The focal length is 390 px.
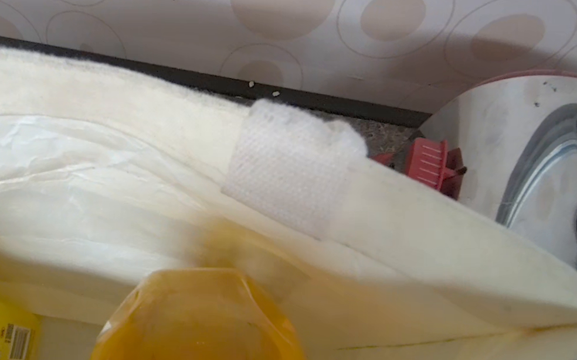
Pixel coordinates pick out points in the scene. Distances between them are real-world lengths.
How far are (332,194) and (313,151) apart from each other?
1.3cm

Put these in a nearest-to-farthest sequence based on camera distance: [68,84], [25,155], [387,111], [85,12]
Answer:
[68,84], [25,155], [85,12], [387,111]

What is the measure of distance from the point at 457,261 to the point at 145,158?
0.10 metres

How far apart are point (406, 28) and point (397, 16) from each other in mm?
17

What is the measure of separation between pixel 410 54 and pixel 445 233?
15.28 inches

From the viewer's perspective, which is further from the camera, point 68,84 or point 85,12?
point 85,12

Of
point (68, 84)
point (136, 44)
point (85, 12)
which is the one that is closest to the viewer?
point (68, 84)

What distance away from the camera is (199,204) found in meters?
0.15

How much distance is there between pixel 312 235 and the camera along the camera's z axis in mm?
128

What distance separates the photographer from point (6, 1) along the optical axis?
40.1 centimetres

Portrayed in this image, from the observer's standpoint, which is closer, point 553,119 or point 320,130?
point 320,130

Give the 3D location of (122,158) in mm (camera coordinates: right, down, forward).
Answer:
(-61, -8, 136)

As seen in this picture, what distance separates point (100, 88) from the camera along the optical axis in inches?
4.46

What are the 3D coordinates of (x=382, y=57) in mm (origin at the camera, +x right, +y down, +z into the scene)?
(97, -126, 473)

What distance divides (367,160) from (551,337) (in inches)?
2.44

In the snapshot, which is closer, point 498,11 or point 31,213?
point 31,213

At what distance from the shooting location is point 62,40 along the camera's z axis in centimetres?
44.8

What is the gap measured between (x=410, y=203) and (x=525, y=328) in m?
0.04

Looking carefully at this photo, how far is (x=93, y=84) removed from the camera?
0.11m

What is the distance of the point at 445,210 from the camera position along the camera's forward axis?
0.12m

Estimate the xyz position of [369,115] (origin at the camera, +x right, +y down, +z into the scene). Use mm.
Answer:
(90, -72, 508)

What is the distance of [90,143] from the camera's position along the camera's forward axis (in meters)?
0.13

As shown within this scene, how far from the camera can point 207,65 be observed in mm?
485
